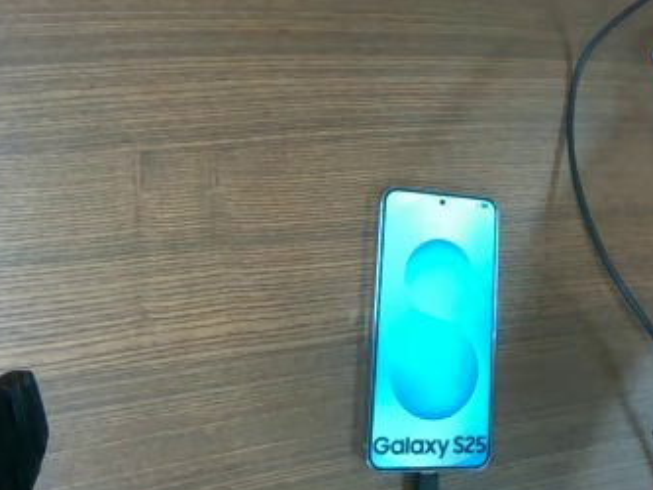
Prompt: Along whichever side is longest, how long is the phone at (432, 367) in mm? Just the number.
Response: 145

